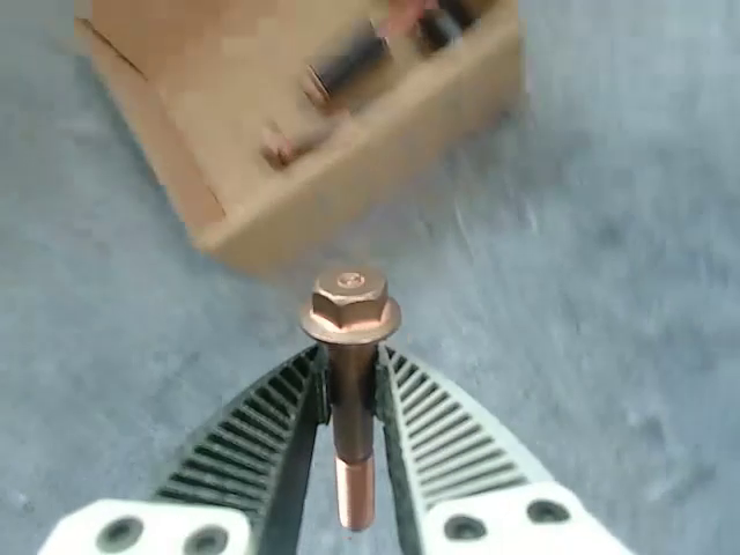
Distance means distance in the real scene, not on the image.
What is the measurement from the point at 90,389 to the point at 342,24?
0.222 m

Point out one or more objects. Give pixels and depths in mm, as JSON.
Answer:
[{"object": "cardboard box", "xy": [347, 184], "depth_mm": 210}, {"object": "copper bolt", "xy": [352, 313], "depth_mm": 103}]

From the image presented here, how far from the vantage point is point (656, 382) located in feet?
0.650

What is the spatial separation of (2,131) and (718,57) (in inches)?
14.99

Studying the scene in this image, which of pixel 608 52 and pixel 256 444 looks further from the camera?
pixel 608 52

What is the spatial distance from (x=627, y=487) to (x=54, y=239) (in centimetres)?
30.1

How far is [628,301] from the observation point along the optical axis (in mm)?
207

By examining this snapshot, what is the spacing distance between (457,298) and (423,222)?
38 mm

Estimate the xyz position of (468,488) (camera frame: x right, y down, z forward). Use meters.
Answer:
(0.015, 0.032, 0.079)

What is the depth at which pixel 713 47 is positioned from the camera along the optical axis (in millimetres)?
217

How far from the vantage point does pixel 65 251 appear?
0.284 metres

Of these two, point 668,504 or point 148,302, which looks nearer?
point 668,504

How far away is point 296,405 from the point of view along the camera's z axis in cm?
10.3

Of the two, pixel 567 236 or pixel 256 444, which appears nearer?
pixel 256 444

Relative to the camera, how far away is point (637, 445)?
0.195m

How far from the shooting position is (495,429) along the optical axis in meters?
0.090

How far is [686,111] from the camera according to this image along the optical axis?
21.6 cm

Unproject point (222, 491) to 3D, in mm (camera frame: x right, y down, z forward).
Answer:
(-22, 32, 79)
